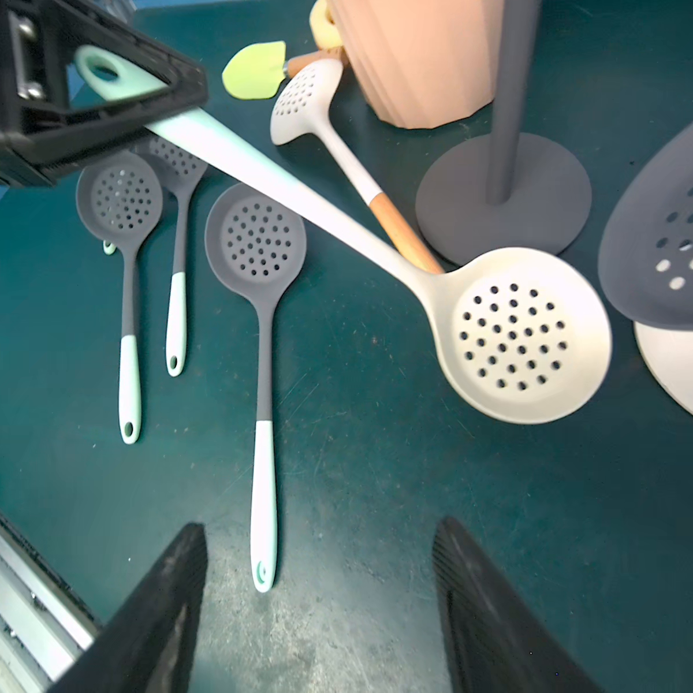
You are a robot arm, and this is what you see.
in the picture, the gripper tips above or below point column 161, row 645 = above
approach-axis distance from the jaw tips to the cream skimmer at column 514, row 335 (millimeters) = 168
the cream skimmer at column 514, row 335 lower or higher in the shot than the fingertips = higher
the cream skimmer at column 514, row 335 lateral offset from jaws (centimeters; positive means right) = 14
